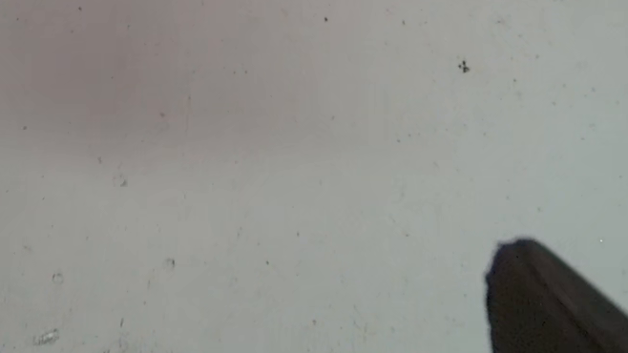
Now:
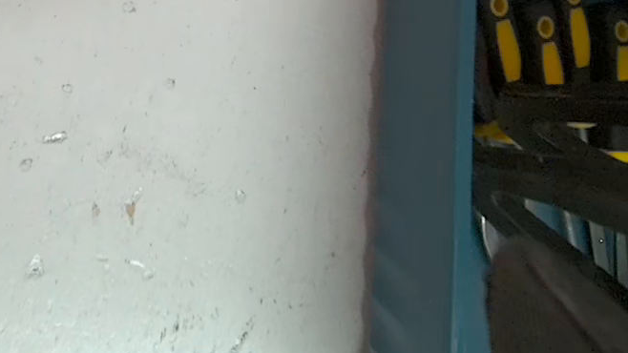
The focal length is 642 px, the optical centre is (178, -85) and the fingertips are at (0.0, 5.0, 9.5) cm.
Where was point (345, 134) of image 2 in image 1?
[387, 313]
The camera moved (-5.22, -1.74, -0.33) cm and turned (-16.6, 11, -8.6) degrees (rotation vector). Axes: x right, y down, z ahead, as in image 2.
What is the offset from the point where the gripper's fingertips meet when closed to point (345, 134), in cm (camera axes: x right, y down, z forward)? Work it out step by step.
Match in image 1: (387, 313)
Lens distortion: small
With the camera's turn undone = (387, 313) rotated by (16.6, -11, 8.6) degrees = (201, 95)
Parallax in x = 201 - 345 = -144 px
Pixels from centre = 201 - 178 = 23 px
Depth = (focal length * move right - pixels from centre * move ahead) / parallax = (642 * (-5.22) - 23 * (-0.33)) / (-144) = (-3351.24 - (-7.59)) / (-144) = -3343.65 / (-144) = 23.2 cm
Right of the camera: about 6.1 cm
Down from the camera: about 7.4 cm
Offset = (right, down, depth) - fingertips = (6.1, 7.4, 23.2) - (0.0, 5.0, 9.5) = (6.1, 2.4, 13.7) cm
Is that point where the fingertips would close? no
